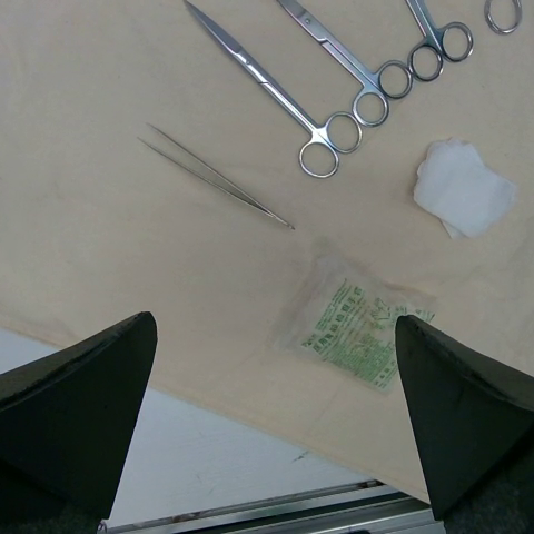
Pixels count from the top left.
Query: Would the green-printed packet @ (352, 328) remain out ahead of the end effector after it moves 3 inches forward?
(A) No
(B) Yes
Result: B
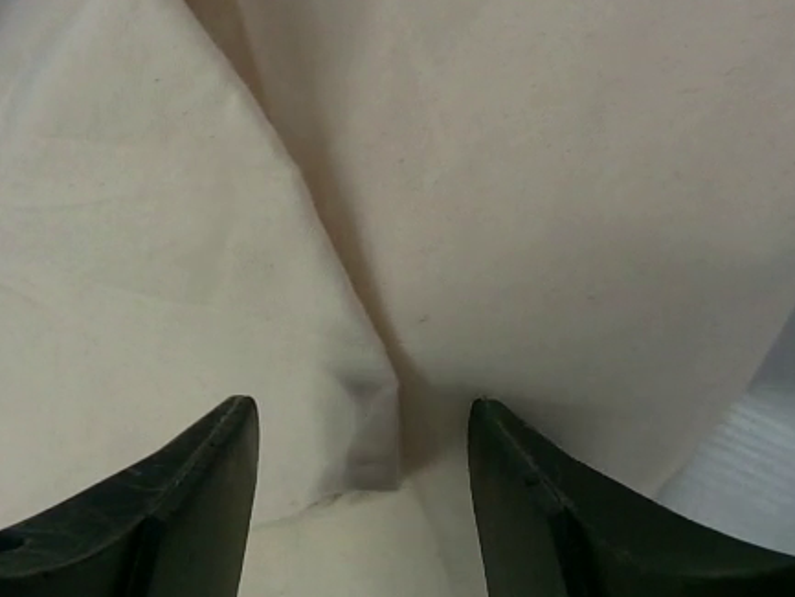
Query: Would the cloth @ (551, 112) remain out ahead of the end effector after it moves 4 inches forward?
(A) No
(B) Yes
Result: A
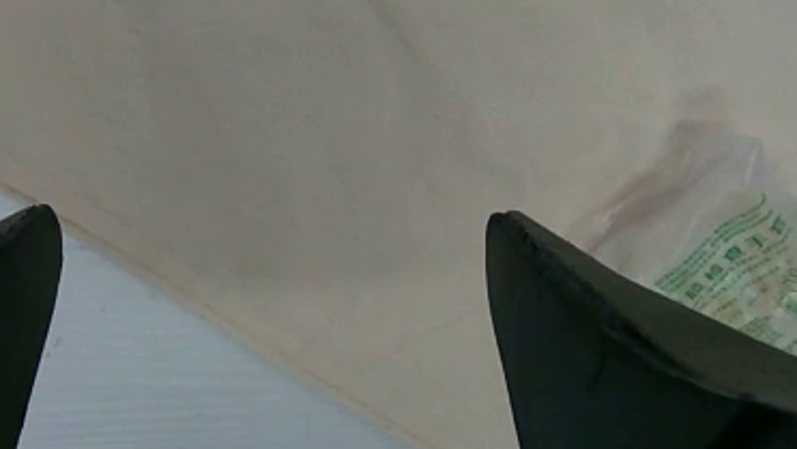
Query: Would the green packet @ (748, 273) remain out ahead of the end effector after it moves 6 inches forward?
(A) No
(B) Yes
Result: A
